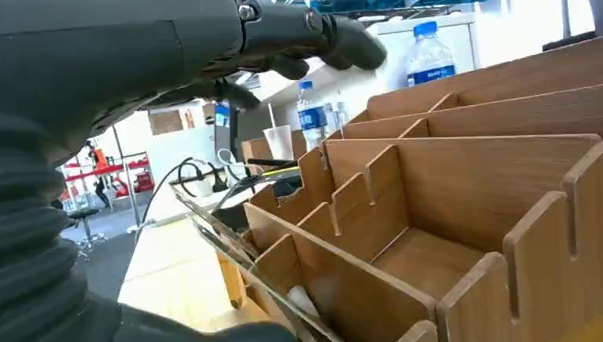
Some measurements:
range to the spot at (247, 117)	51.8 inches
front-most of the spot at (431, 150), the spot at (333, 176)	The spot at (431, 150)
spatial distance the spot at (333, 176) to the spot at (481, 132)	5.3 inches
